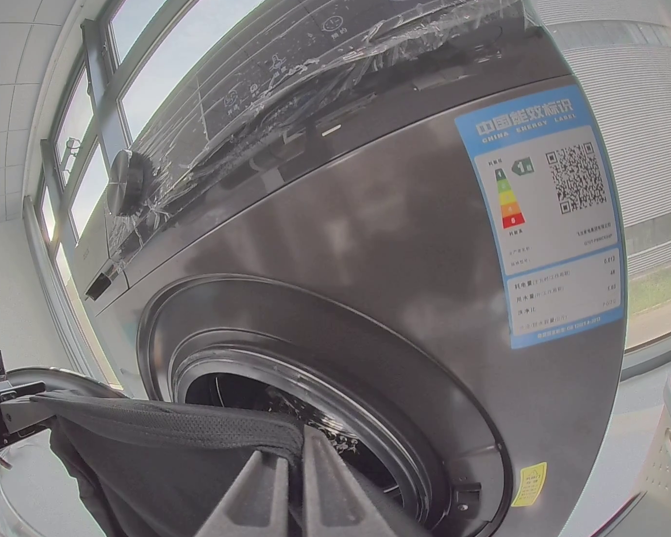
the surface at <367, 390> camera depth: 157 mm.
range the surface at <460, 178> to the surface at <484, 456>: 171 mm.
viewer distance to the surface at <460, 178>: 106 mm.
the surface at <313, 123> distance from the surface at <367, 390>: 160 mm.
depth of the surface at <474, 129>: 98 mm.
